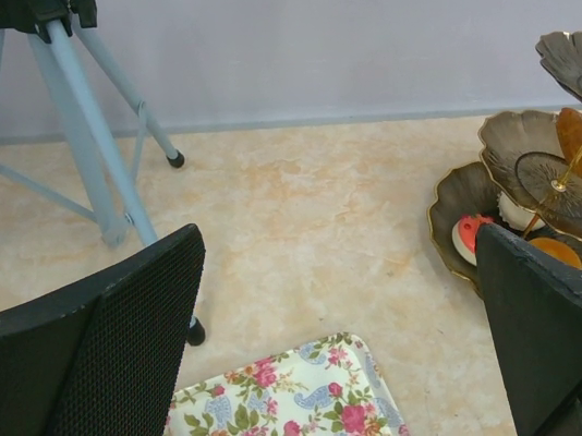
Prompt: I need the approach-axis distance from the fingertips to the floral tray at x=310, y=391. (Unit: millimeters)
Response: approx. 48 millimeters

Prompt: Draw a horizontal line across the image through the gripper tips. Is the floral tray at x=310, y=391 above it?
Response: no

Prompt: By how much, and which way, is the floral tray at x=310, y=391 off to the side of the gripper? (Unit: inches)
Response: 1.1 inches to the left

